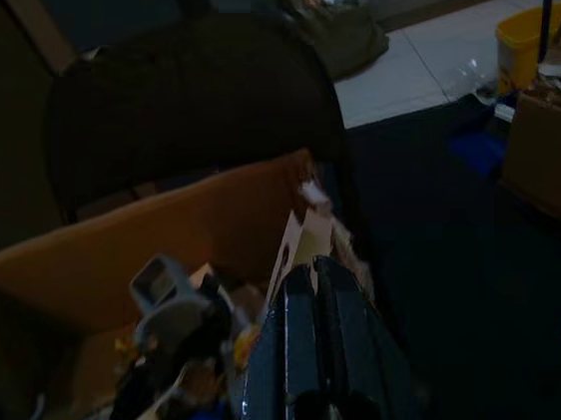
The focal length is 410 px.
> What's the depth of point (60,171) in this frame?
0.57 m.
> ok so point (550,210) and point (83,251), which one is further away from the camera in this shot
Point (550,210).
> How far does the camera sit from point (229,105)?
0.48 m.
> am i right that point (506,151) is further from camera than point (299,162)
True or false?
True.
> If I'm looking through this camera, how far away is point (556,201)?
0.90 m.
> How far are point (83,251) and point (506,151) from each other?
0.98 m.
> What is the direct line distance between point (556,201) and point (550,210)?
0.03 m.
